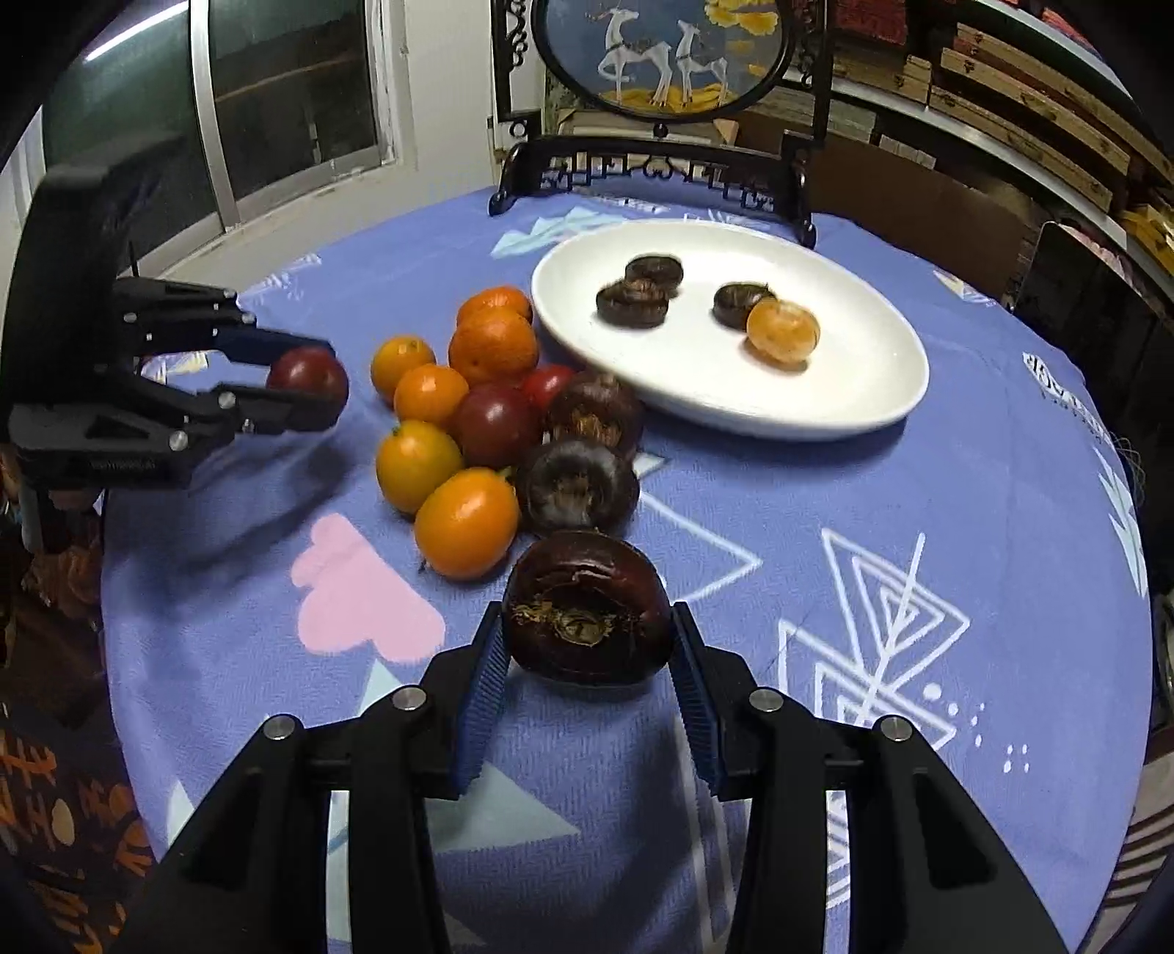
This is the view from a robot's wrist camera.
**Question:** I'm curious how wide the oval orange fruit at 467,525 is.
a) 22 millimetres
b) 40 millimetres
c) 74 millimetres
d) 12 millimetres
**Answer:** b) 40 millimetres

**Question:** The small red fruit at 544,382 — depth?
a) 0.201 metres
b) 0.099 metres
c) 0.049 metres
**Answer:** a) 0.201 metres

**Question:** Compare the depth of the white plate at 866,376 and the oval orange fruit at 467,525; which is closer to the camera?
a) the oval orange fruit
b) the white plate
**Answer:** a) the oval orange fruit

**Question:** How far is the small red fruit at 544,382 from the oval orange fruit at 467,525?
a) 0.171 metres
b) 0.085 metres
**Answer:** b) 0.085 metres

